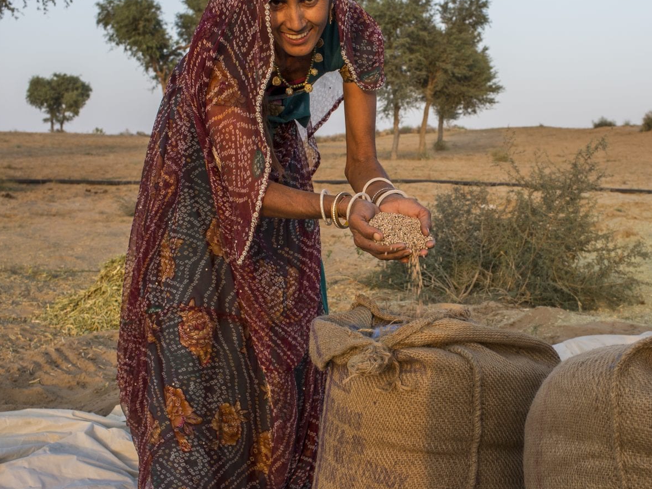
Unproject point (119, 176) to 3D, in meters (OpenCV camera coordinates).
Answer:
(-3.86, -1.27, 16.50)

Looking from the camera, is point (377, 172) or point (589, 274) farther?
point (589, 274)

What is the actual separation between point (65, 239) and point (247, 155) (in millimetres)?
7436

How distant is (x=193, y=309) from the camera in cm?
247

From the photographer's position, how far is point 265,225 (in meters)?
2.53

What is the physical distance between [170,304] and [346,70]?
0.88m

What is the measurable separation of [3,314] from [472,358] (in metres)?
4.58

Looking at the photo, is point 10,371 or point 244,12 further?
point 10,371

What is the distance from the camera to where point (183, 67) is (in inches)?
99.0

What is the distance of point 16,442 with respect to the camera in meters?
3.30

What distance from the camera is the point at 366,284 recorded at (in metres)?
6.58

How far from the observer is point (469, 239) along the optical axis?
6195 millimetres

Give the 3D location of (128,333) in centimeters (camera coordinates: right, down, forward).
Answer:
(-59, 27, 263)

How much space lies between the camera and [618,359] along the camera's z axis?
5.19 feet

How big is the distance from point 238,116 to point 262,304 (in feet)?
1.79

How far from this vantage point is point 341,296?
20.6ft

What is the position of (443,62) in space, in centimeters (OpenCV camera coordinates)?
(313, -486, 2248)

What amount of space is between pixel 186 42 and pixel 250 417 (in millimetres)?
24233

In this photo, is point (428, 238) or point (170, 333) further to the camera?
point (170, 333)

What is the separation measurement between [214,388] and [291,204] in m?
0.60

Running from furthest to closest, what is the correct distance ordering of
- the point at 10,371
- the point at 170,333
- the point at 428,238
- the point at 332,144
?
the point at 332,144 → the point at 10,371 → the point at 170,333 → the point at 428,238

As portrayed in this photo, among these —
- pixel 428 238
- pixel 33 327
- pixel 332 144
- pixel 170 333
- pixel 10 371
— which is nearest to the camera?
pixel 428 238

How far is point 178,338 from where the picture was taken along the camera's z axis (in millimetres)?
2467
